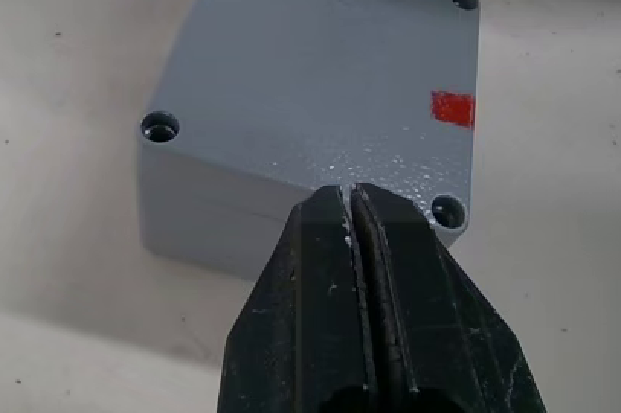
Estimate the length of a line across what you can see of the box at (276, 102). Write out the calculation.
True span ≈ 7.3 cm
Edges: (153, 94), (473, 115)
Apparent span = √((473 - 153)² + (115 - 94)²) = 321 px
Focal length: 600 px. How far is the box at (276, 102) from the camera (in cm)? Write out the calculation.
Distance from the camera = focal length × true span / apparent span = 600 × 7.3 / 321 = 13.6 cm
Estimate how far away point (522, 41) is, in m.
0.24
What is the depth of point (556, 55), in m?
0.24
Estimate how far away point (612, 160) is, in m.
0.22
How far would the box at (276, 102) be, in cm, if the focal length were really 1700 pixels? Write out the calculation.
Distance from the camera = focal length × true span / apparent span = 1700 × 7.3 / 321 = 38.7 cm
